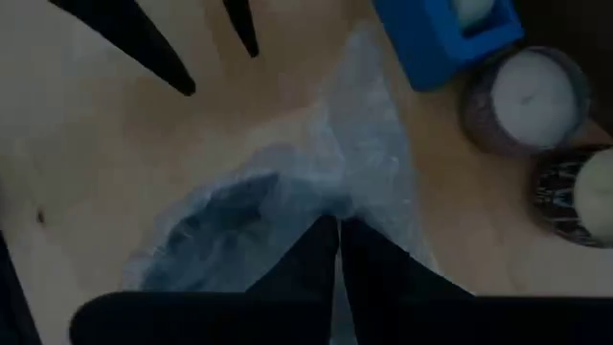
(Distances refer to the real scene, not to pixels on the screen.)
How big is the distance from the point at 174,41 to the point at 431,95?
0.17 metres

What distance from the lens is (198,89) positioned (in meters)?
0.20

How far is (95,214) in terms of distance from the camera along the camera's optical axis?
0.19 meters

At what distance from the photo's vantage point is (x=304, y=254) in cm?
7.2

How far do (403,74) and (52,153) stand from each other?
229mm

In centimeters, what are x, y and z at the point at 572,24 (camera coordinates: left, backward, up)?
(-15.4, -17.9, 8.7)

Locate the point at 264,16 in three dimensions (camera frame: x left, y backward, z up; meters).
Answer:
(0.028, -0.202, 0.103)

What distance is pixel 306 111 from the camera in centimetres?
20.1

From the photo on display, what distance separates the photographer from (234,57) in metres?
0.20

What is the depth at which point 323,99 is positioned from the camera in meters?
0.20

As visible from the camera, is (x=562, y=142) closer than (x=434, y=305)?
No

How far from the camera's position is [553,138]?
17.5cm

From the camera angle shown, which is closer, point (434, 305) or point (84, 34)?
point (434, 305)

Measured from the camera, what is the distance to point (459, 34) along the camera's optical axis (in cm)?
15.6

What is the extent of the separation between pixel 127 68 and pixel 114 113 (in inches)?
1.18

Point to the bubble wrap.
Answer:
(335,195)

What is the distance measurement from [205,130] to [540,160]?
0.22 metres
